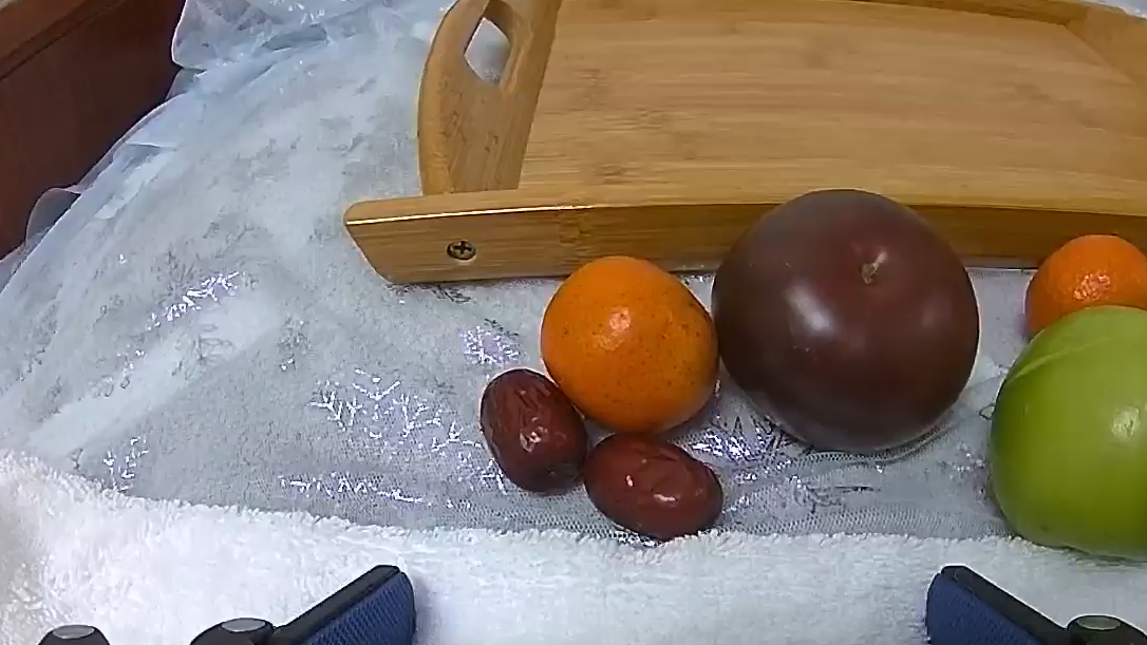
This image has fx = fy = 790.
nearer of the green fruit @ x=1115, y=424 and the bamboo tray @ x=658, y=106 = green fruit
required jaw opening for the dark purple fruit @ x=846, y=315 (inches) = 2.4
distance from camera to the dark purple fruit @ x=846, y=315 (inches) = 6.5
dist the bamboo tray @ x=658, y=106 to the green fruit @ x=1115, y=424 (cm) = 20.9
